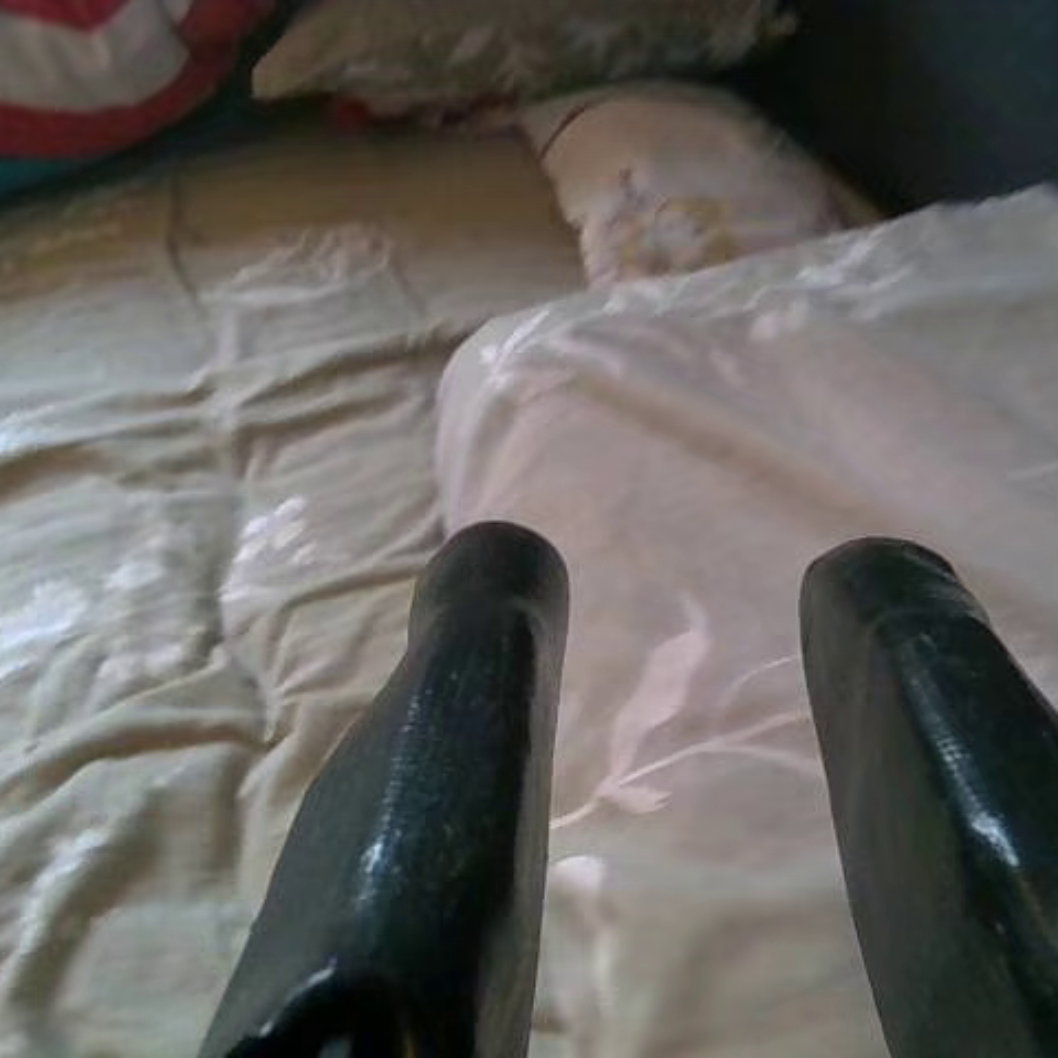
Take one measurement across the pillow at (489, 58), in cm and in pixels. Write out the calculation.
Physical size ≈ 39.2 cm
Endpoints: (265, 58), (741, 58)
Size in pixels = 741 − 265 = 476 px
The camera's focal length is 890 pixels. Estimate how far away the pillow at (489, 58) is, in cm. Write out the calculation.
Distance = focal length × physical size ÷ size in pixels = 890 × 39.2 ÷ 476 = 73.3 cm
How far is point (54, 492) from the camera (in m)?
0.521
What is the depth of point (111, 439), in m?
0.544
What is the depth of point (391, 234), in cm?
68.3
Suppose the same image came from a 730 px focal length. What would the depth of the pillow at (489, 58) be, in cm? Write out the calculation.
Distance = focal length × physical size ÷ size in pixels = 730 × 39.2 ÷ 476 = 60.1 cm
